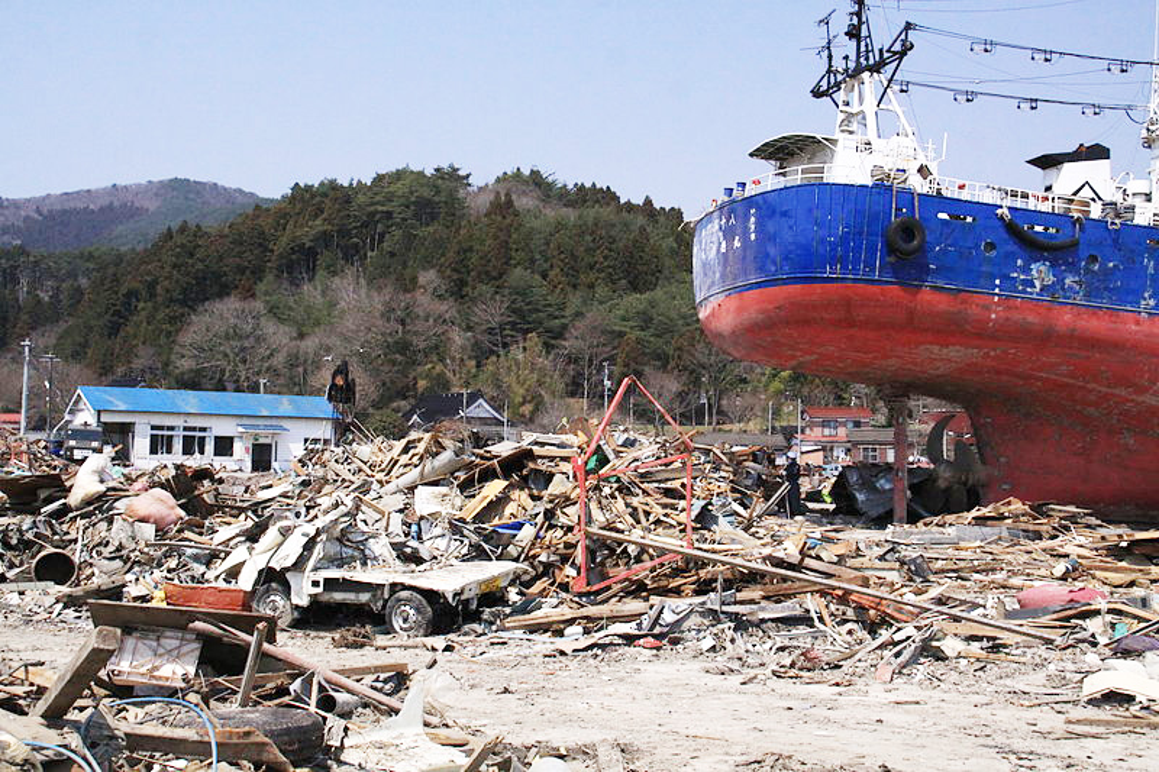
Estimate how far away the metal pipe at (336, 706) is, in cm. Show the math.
Opposite edges: (318, 697), (357, 710)
Actual size ≈ 27.5 cm
Size in the image = √((357 − 318)² + (710 − 697)²) = 41 px
Focal length ≈ 1030 px
Distance = focal length × actual size ÷ size in the image = 1030 × 27.5 ÷ 41 = 690.9 cm
